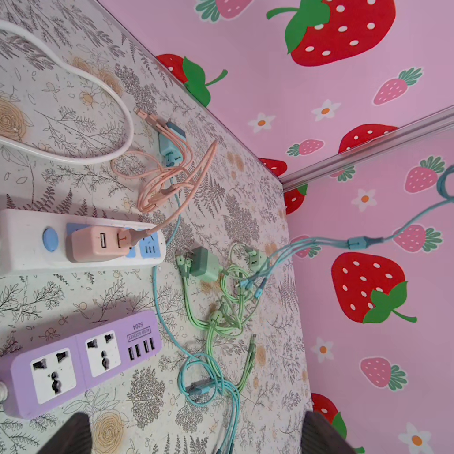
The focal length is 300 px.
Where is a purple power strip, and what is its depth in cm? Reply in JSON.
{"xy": [50, 373], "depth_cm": 24.8}
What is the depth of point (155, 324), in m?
0.351
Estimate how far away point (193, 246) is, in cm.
49.2
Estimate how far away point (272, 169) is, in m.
0.904
